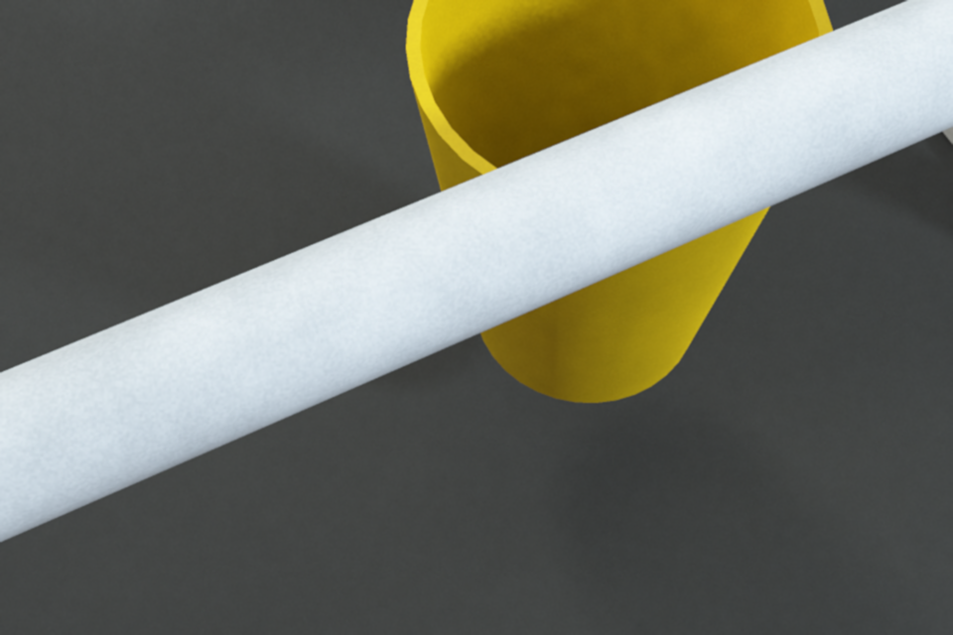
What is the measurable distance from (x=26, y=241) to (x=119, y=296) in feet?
0.129

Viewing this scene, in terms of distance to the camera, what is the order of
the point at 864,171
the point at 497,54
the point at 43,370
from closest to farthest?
1. the point at 43,370
2. the point at 497,54
3. the point at 864,171

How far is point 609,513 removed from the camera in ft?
1.335

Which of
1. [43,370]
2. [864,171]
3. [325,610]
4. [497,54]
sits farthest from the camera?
[864,171]

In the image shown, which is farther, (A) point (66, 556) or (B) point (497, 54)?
(A) point (66, 556)

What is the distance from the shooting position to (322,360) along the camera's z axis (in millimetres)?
227

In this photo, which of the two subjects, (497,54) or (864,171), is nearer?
(497,54)

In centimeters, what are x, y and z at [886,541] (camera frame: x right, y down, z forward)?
(12.1, 6.6, 40.2)

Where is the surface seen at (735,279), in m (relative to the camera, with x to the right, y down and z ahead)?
(0.084, -0.012, 0.445)

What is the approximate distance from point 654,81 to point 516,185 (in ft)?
0.424

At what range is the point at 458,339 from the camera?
0.240m

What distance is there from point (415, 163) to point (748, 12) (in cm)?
17.3

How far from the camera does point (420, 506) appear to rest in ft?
1.340

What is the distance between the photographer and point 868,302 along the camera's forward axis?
1.445ft

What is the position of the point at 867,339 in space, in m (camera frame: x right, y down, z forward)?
(0.124, 0.007, 0.434)

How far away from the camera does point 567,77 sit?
0.356 meters

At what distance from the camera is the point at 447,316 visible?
0.232 m

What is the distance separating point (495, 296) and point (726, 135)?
50 millimetres

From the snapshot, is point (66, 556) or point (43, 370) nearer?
point (43, 370)

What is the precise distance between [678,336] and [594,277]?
0.352ft

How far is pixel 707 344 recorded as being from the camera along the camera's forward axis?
433 millimetres

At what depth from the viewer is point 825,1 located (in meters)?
0.500

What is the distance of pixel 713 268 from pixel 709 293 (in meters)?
0.020
